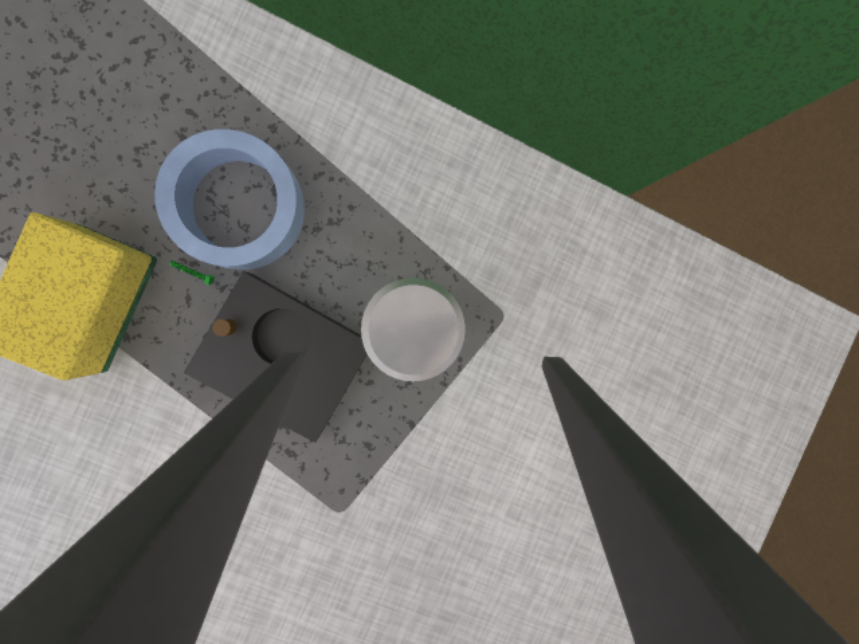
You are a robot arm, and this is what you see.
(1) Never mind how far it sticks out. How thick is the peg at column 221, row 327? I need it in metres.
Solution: around 0.013 m
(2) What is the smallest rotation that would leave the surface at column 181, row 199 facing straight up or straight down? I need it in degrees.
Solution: around 89°
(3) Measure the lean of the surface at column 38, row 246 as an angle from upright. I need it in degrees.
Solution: around 90°
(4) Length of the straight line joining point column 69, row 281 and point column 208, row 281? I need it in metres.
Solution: around 0.085 m
